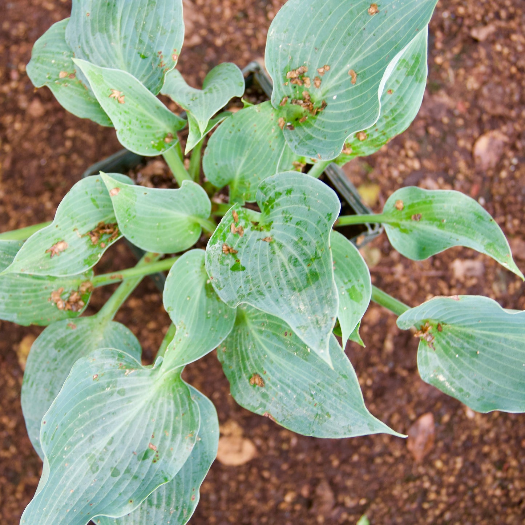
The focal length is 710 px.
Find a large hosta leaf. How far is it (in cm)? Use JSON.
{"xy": [281, 257], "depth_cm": 32.6}
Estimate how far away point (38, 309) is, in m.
0.384
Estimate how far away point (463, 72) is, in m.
0.524
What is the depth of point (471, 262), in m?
0.522
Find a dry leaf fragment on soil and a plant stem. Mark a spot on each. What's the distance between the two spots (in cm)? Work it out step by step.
Dry leaf fragment on soil: pixel (421, 436), depth: about 51.4 cm
Plant stem: pixel (134, 270), depth: about 39.7 cm
Offset across the image: about 22.4 cm
Depth offset = 51.4 - 39.7 = 11.7 cm
Straight-line distance = sqrt(offset across the image^2 + depth offset^2) = sqrt(22.4^2 + 11.7^2) = 25.3 cm
